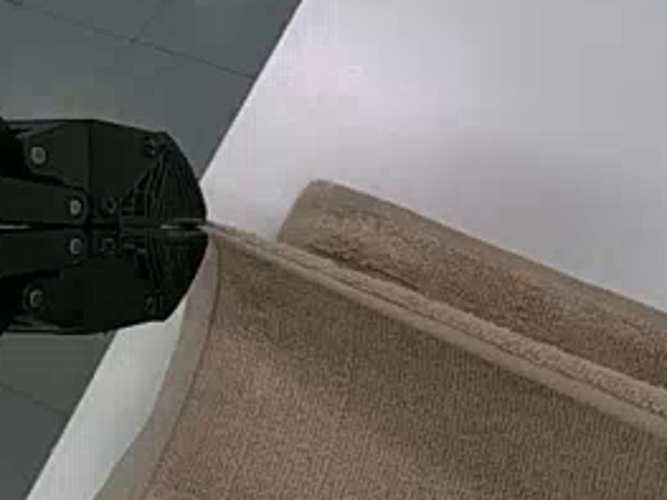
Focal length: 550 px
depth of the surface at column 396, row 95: 0.29 meters
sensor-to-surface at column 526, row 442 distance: 0.21 meters
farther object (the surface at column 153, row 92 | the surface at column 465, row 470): the surface at column 153, row 92
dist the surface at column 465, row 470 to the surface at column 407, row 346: 0.05 meters
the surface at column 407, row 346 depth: 0.23 meters
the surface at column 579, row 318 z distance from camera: 0.23 meters
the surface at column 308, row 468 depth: 0.22 meters
